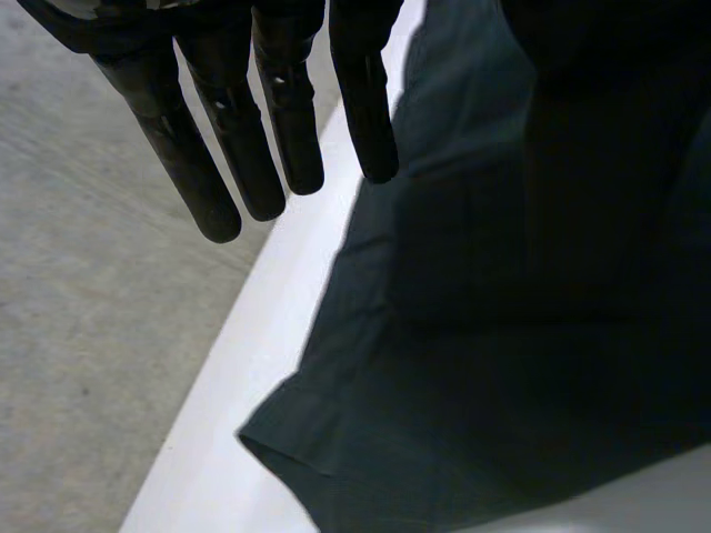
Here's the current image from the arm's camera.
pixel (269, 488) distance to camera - 25.0 centimeters
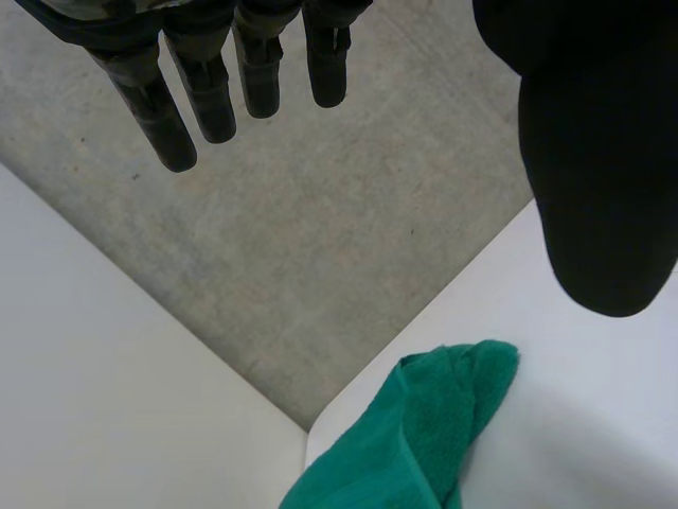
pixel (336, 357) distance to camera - 68.0 centimeters
